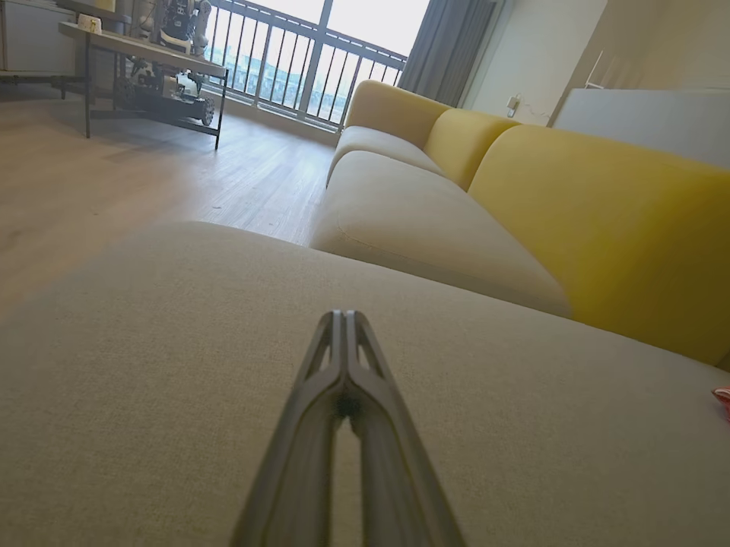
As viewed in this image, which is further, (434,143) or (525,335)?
(434,143)

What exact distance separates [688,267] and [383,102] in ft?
7.269

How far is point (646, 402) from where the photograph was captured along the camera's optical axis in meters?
0.417

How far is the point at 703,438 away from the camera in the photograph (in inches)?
15.42

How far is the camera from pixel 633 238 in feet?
2.500

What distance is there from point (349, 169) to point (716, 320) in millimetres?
971

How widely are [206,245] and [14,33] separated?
7.167ft

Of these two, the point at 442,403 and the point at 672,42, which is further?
the point at 672,42

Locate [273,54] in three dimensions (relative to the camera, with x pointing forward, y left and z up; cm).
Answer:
(319.5, 82.0, 197.5)

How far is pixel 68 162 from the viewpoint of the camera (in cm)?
133.8

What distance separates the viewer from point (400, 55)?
3.229m

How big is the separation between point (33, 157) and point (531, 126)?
190.0 cm

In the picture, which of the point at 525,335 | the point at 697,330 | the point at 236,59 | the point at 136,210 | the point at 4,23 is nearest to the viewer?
the point at 525,335

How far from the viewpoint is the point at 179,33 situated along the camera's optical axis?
2.188 metres

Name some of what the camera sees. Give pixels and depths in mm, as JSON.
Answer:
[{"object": "grey curtain", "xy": [447, 45], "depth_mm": 3110}]

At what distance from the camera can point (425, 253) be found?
0.773 meters

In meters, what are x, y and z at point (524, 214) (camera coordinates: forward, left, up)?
(1.160, -0.486, 0.182)

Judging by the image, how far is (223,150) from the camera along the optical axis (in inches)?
82.92
